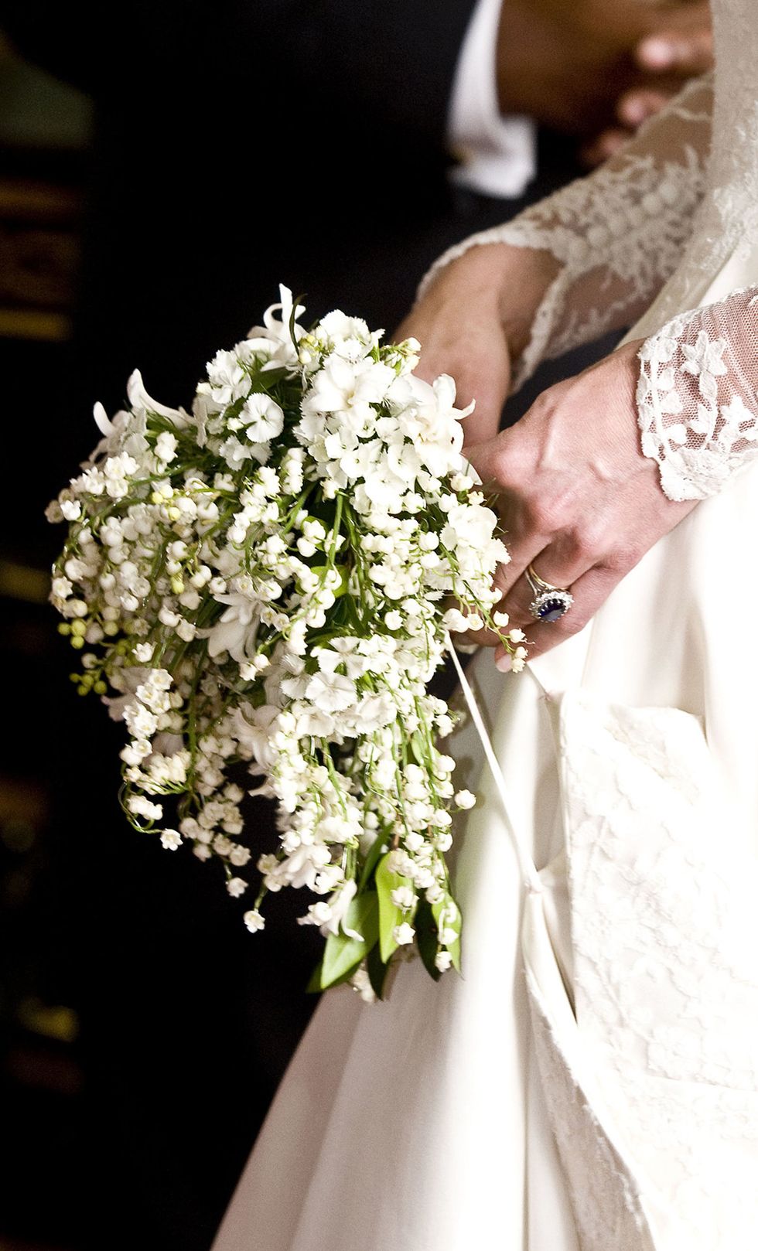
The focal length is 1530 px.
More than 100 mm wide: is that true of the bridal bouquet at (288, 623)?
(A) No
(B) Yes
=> (B) Yes
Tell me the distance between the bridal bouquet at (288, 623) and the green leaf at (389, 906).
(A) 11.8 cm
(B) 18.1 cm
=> (B) 18.1 cm
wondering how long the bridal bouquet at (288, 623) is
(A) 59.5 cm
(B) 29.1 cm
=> (B) 29.1 cm
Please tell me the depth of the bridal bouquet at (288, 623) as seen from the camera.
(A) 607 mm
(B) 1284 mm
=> (A) 607 mm
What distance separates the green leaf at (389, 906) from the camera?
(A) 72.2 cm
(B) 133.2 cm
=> (A) 72.2 cm
